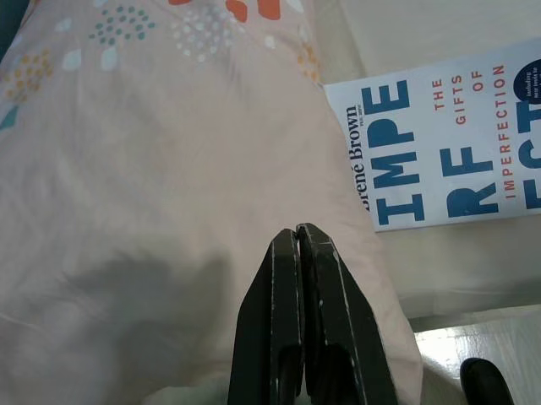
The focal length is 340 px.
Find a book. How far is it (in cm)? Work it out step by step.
Pixel: (449, 143)
Opposite edges: (433, 65), (468, 221)
Size in the image = √((468 - 433)² + (221 - 65)²) = 160 px
Real size ≈ 14.6 cm
Distance = focal length × real size / size in the image = 340 × 14.6 / 160 = 31.0 cm
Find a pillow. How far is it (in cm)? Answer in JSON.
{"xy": [168, 212], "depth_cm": 23.4}
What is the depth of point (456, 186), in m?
0.311
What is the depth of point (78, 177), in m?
0.255
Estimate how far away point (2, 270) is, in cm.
24.7
